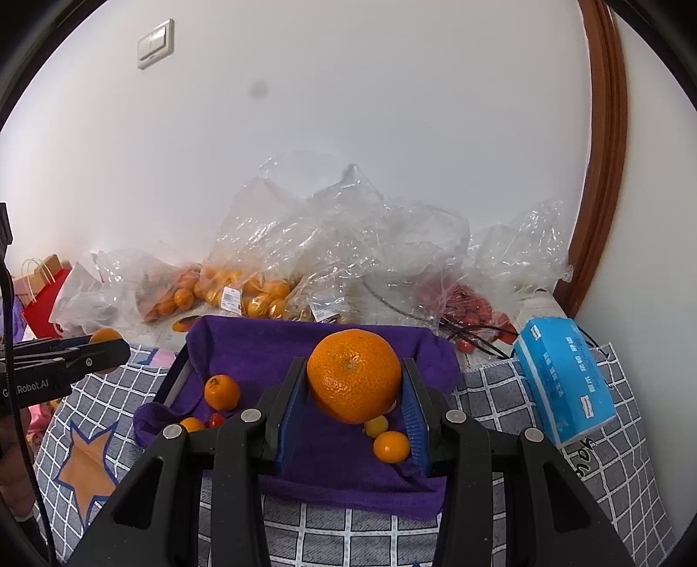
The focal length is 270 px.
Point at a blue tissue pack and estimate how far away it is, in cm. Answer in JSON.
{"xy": [570, 391], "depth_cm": 19.8}
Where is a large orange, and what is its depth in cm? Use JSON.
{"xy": [354, 370], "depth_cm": 9.9}
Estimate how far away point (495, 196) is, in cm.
37.8
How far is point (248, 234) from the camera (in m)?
0.38
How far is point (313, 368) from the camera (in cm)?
10.5
